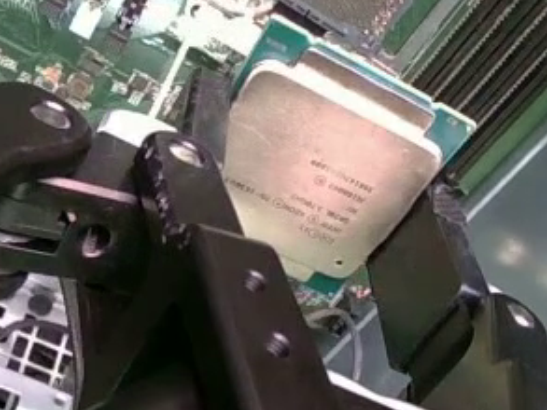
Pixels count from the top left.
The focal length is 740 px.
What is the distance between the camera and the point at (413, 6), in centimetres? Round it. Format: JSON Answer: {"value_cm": 23}
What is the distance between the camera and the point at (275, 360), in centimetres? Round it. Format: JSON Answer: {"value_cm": 8}
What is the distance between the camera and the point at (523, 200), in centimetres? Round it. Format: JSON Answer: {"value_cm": 25}
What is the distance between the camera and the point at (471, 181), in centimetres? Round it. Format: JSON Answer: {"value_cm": 27}
